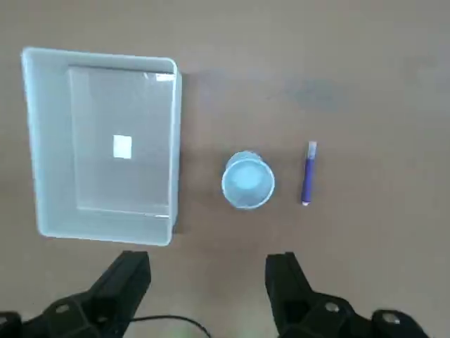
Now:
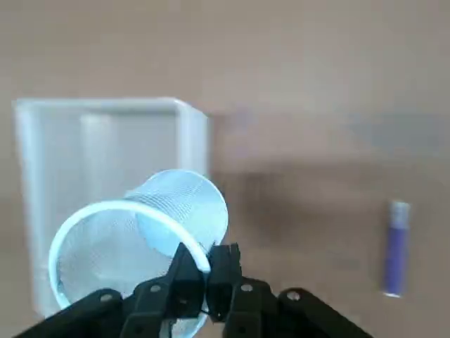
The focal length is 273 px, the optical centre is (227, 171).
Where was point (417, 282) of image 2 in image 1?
[319, 196]
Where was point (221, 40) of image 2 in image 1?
[197, 17]
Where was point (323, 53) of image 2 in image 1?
[270, 37]
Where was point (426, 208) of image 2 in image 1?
[327, 147]
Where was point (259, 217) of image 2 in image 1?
[220, 154]
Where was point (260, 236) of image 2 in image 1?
[220, 168]
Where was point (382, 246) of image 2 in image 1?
[300, 173]
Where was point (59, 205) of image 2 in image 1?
[54, 142]
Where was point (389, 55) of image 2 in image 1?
[311, 43]
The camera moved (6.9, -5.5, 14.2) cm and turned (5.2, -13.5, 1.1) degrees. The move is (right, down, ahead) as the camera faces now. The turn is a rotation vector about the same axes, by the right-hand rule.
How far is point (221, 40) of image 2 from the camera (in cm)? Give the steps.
Same point in image 1: (197, 17)
Lens distortion: small
Corrected for the turn = (197, 17) rotated by (-5.2, 13.5, -1.1) degrees = (259, 48)
Disparity in x = 259 - 221 = 38 px
Pixels from centre = 259 - 227 = 32 px
Depth = (focal length · move right - pixels from centre · move ahead) / disparity = (273 · 6.9 - 32 · 14.2) / 38 = (1883.7 - 454.4) / 38 = 1429.3 / 38 = 37.6 cm
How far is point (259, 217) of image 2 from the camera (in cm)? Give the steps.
Same point in image 1: (220, 154)
Lens distortion: small
Corrected for the turn = (220, 154) rotated by (-5.2, 13.5, -1.1) degrees = (285, 178)
Disparity in y = 178 - 217 = -39 px
Pixels from centre = 178 - 171 = 7 px
Depth = (focal length · move down - pixels from centre · move ahead) / disparity = (273 · (-5.5) - 7 · 14.2) / (-39) = (-1501.5 - 99.4) / (-39) = -1600.9 / (-39) = 41.0 cm
